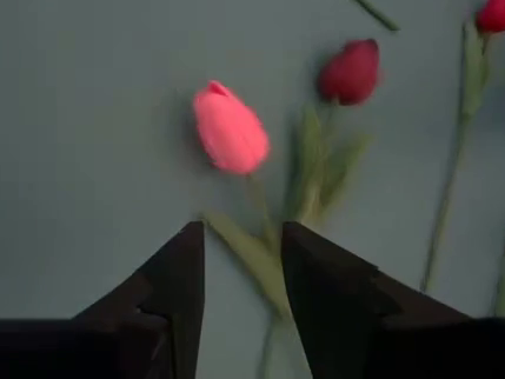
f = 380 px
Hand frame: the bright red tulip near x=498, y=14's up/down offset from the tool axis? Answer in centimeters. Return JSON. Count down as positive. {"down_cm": -7.4}
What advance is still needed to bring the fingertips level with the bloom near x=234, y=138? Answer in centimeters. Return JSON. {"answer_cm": 8.4}
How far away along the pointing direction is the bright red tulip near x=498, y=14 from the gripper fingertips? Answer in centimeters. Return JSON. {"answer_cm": 32.9}
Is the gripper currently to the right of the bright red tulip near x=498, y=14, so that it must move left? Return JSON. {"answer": false}
